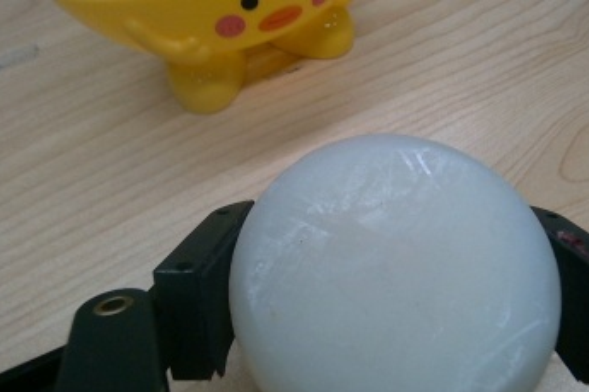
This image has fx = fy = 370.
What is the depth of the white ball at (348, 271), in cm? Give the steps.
Physical span ≈ 6.2 cm
Edge pixels: (233, 271), (557, 271)
Apparent span = 557 − 233 = 324 px
Distance = focal length × physical span ÷ apparent span = 370 × 6.2 ÷ 324 = 7.1 cm
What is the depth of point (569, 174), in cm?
14.6
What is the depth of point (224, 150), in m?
0.15
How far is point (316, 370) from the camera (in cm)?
6.2
